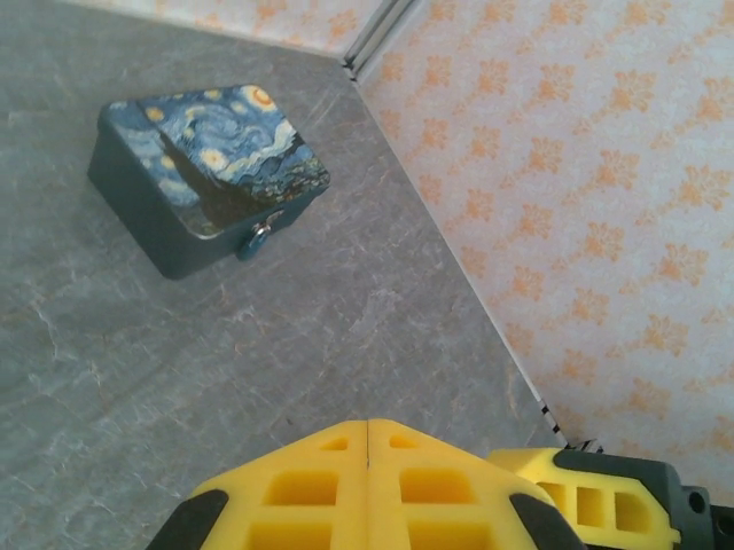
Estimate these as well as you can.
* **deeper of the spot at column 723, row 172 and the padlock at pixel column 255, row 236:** the spot at column 723, row 172
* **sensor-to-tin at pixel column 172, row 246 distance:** 347 mm
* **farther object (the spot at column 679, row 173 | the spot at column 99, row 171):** the spot at column 679, row 173
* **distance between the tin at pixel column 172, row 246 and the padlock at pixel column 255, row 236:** 80 mm
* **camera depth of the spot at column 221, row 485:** 66 mm
